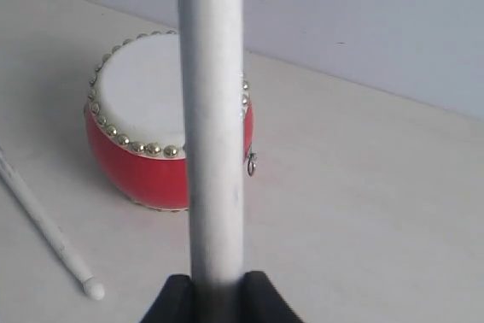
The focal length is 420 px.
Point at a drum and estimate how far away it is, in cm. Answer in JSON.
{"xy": [134, 107], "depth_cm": 30.2}
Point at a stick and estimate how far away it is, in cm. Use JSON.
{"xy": [72, 261], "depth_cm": 35.4}
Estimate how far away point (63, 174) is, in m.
0.394
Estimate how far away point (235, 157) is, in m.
0.096
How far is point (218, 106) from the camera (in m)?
0.091
